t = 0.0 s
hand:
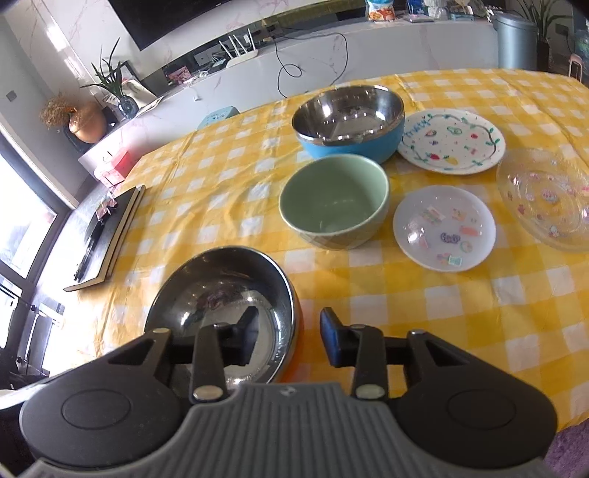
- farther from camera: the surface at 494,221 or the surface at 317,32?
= surface at 317,32
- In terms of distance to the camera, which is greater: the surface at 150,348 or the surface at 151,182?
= surface at 151,182
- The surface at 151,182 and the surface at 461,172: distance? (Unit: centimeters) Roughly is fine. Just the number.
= 54
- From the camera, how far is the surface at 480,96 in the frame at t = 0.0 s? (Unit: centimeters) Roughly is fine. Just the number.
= 33
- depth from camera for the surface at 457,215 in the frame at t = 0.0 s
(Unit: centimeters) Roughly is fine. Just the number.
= 23
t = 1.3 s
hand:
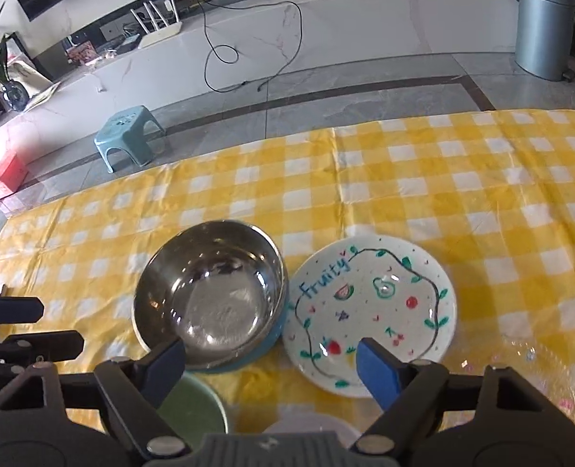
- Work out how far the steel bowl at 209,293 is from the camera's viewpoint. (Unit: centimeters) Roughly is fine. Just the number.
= 30
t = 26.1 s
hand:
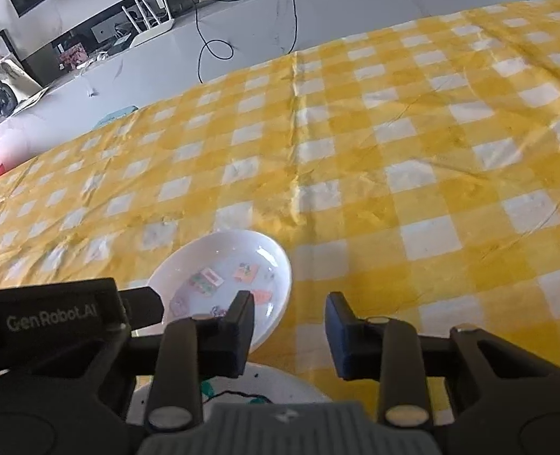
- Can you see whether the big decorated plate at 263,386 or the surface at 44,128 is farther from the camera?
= surface at 44,128
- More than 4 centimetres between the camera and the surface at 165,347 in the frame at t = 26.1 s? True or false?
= True
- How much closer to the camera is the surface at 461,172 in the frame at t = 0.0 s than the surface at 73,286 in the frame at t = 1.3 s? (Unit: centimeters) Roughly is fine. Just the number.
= 16
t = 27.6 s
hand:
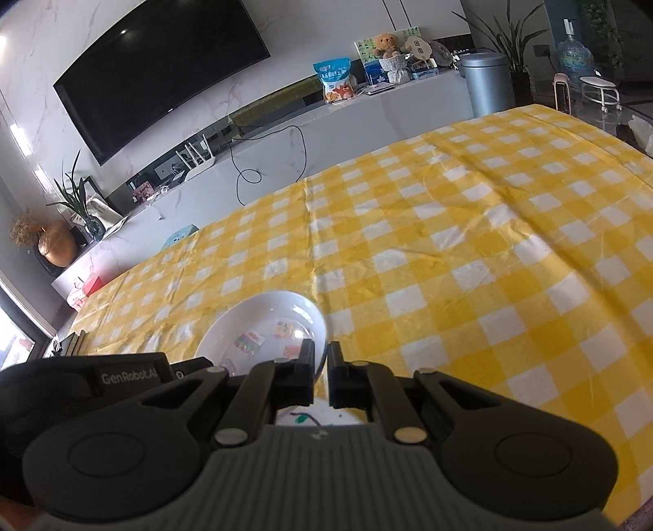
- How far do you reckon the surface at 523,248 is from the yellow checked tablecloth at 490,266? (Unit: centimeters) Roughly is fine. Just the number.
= 4
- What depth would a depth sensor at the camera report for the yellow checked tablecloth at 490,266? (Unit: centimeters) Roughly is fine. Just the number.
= 24
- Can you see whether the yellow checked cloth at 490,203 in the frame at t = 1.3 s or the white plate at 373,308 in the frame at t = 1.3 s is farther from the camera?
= yellow checked cloth
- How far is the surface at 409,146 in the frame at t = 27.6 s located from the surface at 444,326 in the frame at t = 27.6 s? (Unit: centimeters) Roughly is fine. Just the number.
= 37
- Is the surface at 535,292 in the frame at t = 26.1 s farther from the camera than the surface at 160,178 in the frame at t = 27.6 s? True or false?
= False
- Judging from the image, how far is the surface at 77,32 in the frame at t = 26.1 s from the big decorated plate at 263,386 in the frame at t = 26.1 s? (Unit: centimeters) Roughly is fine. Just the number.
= 203
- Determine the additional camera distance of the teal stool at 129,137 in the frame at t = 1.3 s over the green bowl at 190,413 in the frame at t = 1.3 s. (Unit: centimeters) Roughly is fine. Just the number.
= 94
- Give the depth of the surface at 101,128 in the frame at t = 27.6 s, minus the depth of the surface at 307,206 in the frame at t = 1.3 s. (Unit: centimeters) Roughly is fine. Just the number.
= 94
